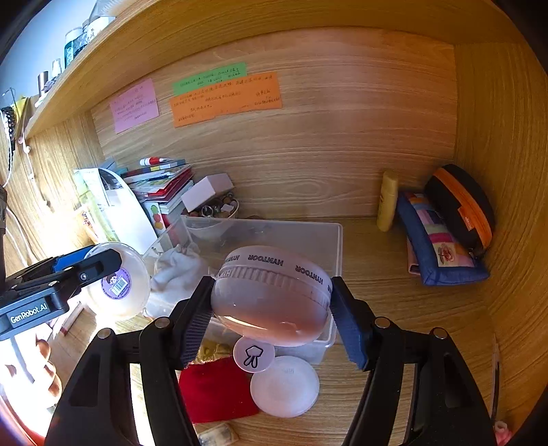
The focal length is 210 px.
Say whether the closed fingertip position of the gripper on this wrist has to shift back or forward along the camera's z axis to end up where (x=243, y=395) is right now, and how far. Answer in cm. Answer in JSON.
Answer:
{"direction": "forward", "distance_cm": 2.4}

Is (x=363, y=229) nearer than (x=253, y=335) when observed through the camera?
No

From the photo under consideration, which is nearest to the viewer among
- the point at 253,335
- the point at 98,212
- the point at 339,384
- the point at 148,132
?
the point at 253,335

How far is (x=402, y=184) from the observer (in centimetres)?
34.7

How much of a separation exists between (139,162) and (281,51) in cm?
37.1

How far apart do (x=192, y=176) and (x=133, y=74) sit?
0.250 metres

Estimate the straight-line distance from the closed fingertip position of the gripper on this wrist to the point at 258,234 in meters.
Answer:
0.187

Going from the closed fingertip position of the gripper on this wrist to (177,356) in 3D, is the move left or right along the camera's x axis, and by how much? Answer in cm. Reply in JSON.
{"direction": "left", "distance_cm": 3.5}

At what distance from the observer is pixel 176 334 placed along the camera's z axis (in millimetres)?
67

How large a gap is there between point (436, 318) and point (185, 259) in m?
0.341

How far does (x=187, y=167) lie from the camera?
0.370 m

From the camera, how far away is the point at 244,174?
0.388 metres

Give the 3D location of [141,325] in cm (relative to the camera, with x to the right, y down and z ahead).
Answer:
(-19.5, 14.8, 24.5)

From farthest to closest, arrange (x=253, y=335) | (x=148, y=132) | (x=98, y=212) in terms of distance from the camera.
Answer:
(x=148, y=132), (x=98, y=212), (x=253, y=335)

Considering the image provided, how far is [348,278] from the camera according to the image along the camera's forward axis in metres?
0.279

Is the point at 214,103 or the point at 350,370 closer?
the point at 350,370

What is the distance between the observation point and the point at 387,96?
263 mm

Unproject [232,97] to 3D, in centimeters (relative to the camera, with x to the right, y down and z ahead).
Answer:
(-6.8, -21.5, 30.6)

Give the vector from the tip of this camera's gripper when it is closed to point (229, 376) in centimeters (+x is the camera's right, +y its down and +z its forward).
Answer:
(-4.3, 11.0, 3.5)

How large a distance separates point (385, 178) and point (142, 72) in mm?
473

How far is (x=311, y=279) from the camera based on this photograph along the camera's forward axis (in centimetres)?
9.3

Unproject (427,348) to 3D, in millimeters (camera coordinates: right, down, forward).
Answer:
(62, 49, 56)

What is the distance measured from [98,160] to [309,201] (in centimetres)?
53.1

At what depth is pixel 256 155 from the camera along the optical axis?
0.365 meters

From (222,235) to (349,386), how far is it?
0.282 meters

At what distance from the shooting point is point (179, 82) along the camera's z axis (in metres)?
0.289

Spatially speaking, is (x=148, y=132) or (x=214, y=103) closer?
(x=214, y=103)
